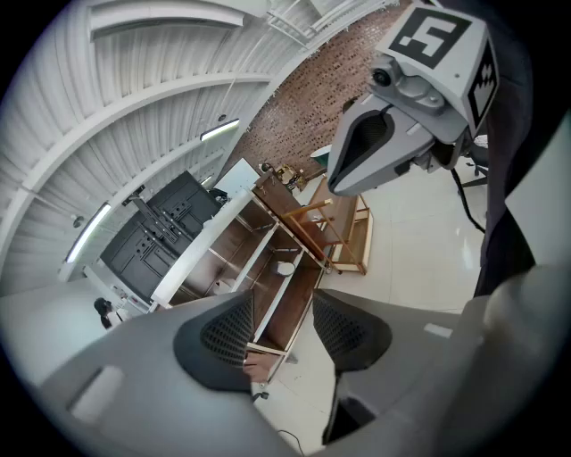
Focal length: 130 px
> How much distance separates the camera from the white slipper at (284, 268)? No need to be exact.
about 0.9 meters
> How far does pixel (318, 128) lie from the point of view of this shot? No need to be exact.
about 2.7 meters
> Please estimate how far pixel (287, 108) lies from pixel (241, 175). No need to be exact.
about 2.0 meters
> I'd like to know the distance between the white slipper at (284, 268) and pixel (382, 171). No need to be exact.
about 0.9 meters
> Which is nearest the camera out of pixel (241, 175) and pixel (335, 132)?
pixel (335, 132)
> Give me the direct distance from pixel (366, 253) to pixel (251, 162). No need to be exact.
about 4.6 meters
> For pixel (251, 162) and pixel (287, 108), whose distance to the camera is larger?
pixel (251, 162)
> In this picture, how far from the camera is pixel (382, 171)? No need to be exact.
about 0.1 meters
